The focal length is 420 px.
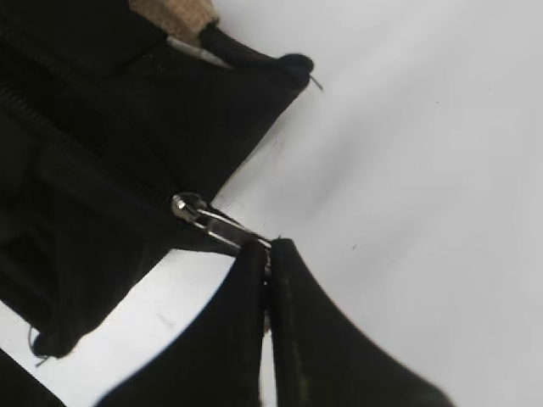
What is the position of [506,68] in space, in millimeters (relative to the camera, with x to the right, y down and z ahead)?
(178, -92, 321)

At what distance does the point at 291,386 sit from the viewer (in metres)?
0.061

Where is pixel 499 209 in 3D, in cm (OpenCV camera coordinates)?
(16.8, 1.6, 31.2)

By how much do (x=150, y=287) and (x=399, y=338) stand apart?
0.184 metres

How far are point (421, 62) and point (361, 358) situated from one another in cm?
30.0

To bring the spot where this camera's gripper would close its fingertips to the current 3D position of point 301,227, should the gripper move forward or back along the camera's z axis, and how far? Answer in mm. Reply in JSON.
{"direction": "forward", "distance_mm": 189}

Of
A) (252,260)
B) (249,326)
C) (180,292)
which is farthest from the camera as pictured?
(180,292)

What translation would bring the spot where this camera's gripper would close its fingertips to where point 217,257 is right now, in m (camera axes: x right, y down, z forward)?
(-0.040, 0.026, 0.186)

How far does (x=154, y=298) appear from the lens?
0.999ft

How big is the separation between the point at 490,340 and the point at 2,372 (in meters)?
0.352

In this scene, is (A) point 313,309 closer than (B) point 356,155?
Yes

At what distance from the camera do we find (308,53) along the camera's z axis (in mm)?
321

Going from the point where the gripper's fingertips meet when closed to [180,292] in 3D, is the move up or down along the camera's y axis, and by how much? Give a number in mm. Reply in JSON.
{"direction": "down", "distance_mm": 51}

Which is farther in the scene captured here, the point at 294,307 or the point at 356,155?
the point at 356,155

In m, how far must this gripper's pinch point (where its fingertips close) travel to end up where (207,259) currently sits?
0.194

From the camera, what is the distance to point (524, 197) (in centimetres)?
31.3

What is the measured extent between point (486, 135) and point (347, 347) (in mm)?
296

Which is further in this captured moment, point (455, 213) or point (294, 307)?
point (455, 213)

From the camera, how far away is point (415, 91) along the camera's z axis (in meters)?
0.319

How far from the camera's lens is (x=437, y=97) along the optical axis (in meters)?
0.319

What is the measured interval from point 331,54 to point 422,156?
104mm

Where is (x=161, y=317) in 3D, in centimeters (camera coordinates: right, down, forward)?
(-8.1, 9.4, 30.3)

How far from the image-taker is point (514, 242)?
31.0 cm

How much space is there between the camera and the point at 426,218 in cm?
31.1

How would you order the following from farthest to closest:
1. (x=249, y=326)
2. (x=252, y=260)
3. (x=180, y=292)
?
(x=180, y=292) → (x=252, y=260) → (x=249, y=326)

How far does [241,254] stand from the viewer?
0.107 meters

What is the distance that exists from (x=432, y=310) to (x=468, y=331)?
29 millimetres
